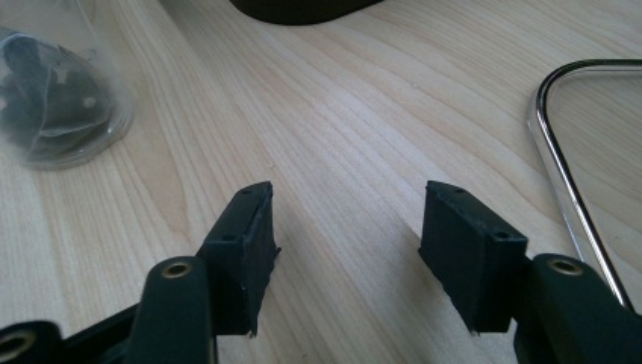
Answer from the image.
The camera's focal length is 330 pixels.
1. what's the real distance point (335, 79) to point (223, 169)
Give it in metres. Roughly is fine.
0.07 metres
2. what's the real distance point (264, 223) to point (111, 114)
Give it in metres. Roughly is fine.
0.10 metres
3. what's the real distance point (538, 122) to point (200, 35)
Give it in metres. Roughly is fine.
0.16 metres
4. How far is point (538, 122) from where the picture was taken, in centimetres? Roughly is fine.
13 centimetres
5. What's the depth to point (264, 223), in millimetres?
79 millimetres
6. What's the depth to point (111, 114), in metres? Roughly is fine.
0.14 metres
